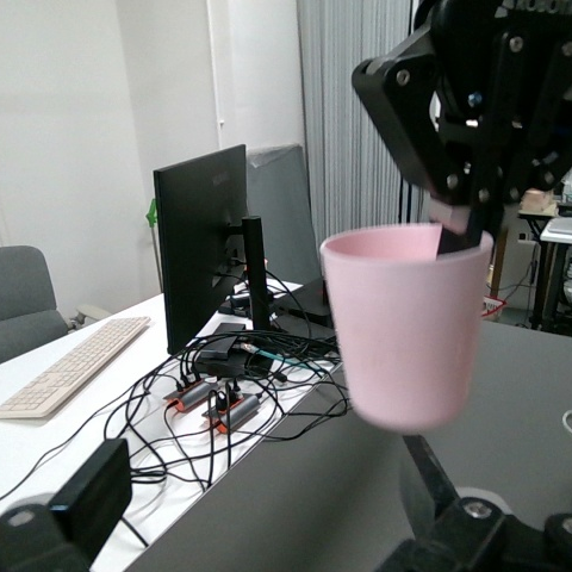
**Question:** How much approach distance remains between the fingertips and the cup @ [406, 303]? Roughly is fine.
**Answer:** 0.08 metres

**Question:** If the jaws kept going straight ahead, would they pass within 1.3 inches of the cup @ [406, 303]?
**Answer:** nope

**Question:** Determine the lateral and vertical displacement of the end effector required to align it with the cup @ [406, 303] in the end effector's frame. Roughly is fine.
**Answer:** 0.07 metres to the right and 0.05 metres up

